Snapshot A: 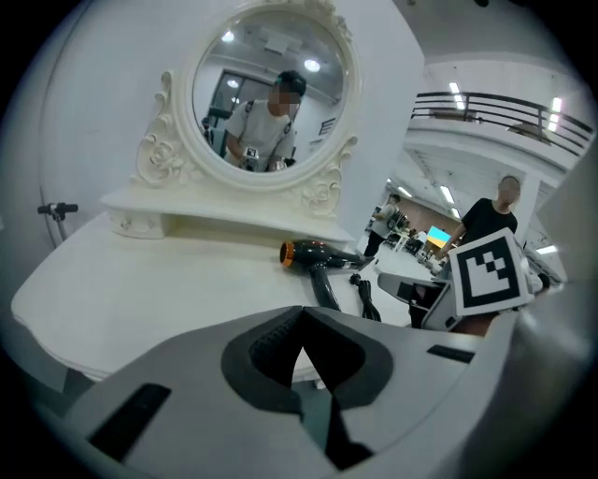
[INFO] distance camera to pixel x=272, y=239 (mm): 407
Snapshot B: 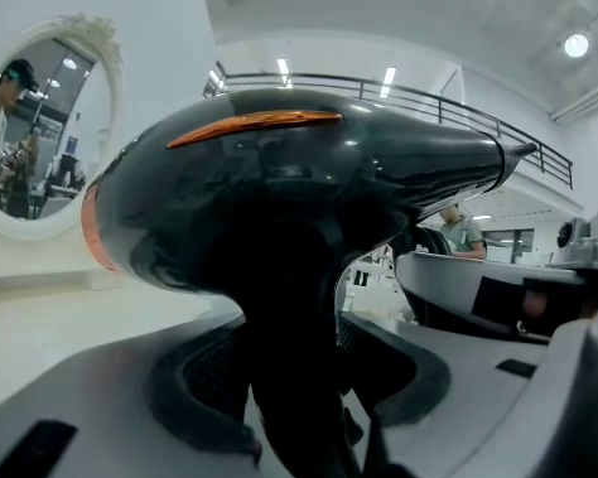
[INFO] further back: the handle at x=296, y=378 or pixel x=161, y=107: pixel x=161, y=107
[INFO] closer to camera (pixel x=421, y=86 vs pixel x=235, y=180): pixel x=235, y=180
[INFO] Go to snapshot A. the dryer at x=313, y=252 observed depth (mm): 322
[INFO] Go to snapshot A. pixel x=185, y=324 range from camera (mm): 156
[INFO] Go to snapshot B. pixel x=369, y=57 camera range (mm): 2567
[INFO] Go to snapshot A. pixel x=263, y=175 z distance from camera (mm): 384
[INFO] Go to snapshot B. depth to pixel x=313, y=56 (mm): 2756
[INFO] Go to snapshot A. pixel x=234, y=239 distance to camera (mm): 368
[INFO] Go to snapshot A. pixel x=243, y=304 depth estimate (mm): 223
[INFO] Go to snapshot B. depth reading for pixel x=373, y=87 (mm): 2807
